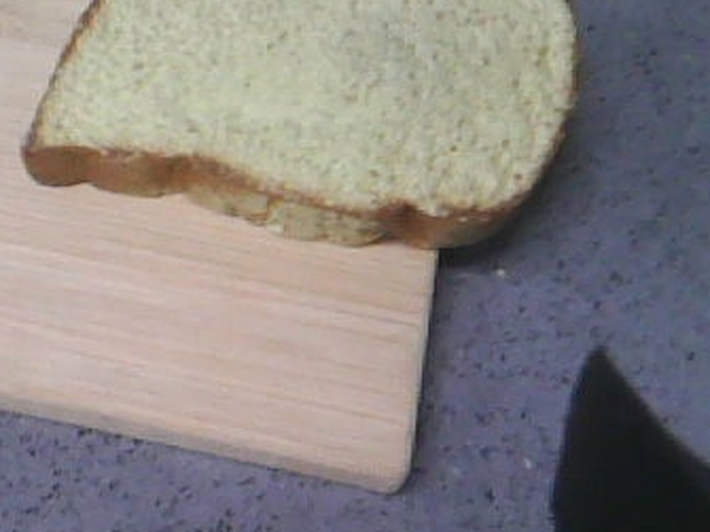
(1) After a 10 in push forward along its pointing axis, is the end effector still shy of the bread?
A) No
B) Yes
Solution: A
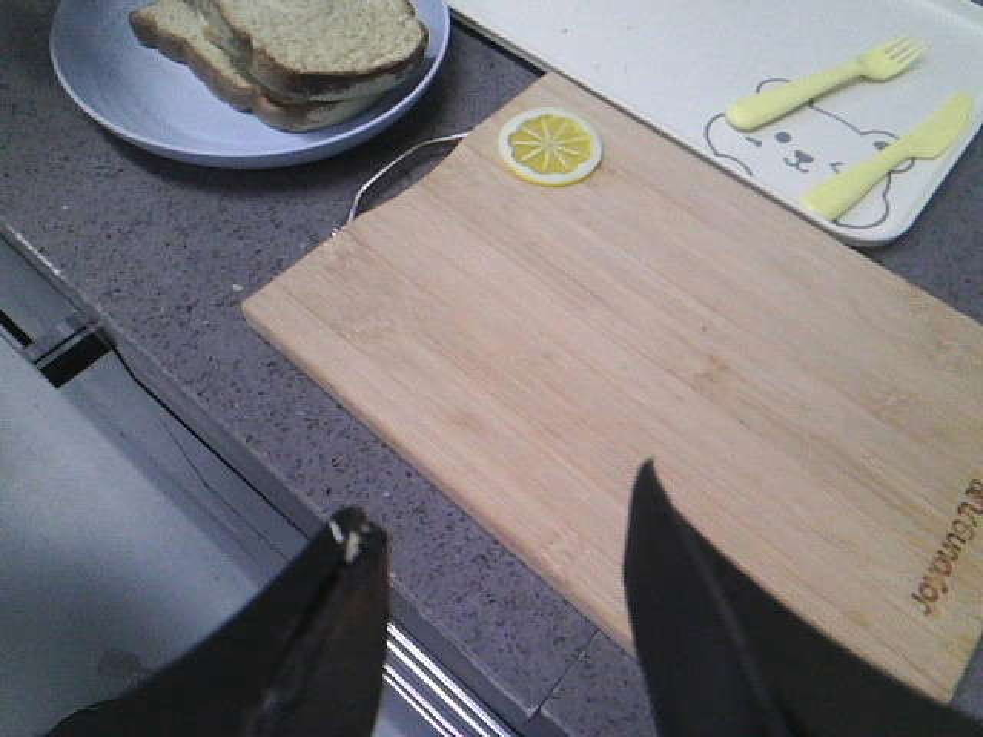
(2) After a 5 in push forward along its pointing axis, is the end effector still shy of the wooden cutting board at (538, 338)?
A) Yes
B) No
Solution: A
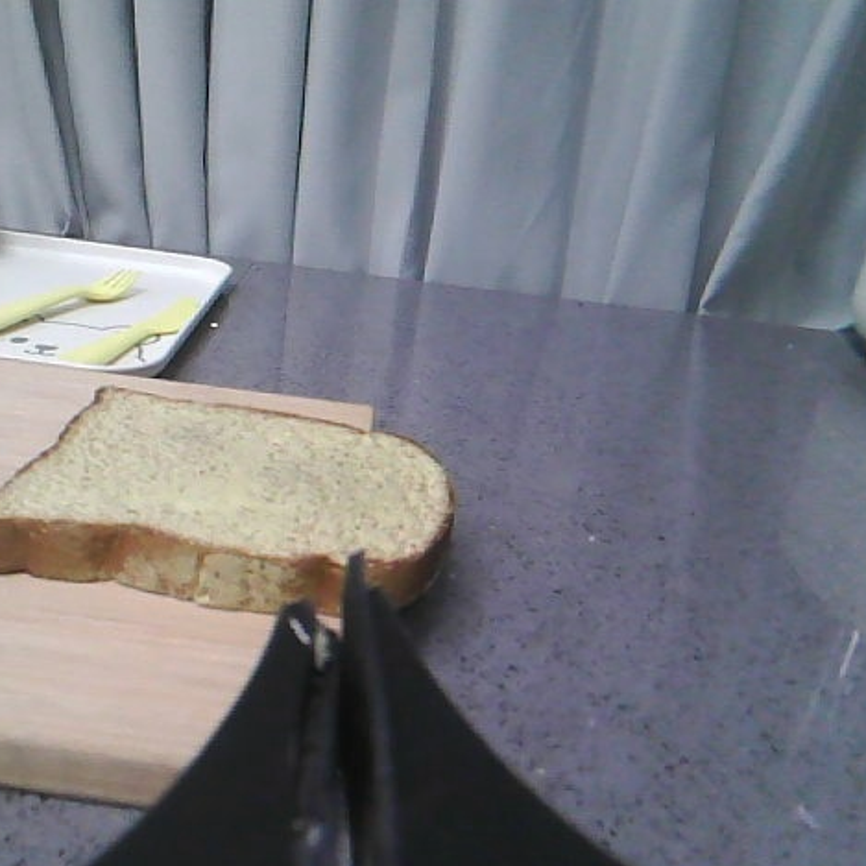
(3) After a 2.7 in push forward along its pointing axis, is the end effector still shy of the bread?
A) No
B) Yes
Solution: B
